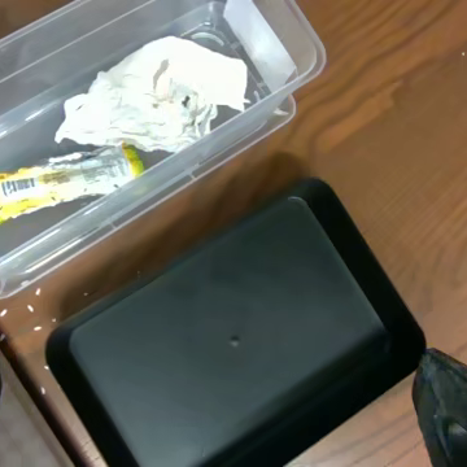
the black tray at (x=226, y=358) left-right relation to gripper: right
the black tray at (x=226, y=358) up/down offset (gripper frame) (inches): down by 7.2
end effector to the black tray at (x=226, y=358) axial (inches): 8.6
